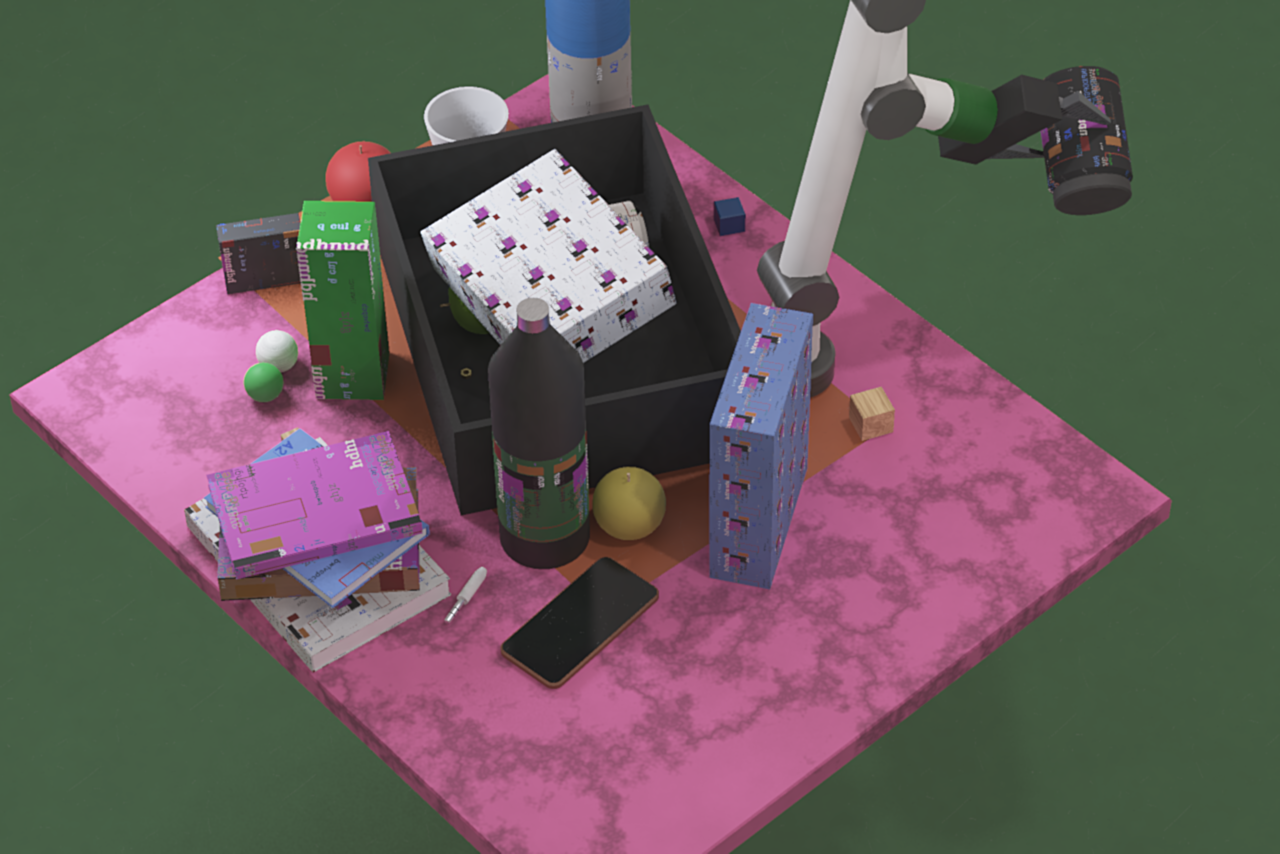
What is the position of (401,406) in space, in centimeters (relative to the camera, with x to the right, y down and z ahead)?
(-24.0, -2.1, 325.0)

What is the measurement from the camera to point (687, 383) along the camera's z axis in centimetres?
310.1

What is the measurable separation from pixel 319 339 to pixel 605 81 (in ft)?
1.461

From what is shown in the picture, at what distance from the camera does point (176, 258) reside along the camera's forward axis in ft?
15.000

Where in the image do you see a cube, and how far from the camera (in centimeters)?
(729,216), 339.2 centimeters

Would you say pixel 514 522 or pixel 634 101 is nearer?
pixel 514 522

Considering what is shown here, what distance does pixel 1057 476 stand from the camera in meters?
3.175

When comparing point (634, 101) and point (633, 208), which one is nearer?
point (633, 208)

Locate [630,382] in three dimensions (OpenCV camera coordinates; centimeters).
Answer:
(-1.0, -4.5, 326.4)

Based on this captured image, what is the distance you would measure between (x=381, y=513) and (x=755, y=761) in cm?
42.5

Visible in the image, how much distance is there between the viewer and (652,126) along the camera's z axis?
131.93 inches

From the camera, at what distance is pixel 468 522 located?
10.315 feet

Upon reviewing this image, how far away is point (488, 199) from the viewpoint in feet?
10.648

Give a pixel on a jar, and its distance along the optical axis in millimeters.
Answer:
[1088,147], 3141 millimeters

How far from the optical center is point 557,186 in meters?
3.240

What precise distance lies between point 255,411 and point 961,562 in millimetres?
726

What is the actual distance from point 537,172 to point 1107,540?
67.9cm

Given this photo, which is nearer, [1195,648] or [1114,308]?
[1195,648]

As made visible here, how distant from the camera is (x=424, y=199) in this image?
11.074ft
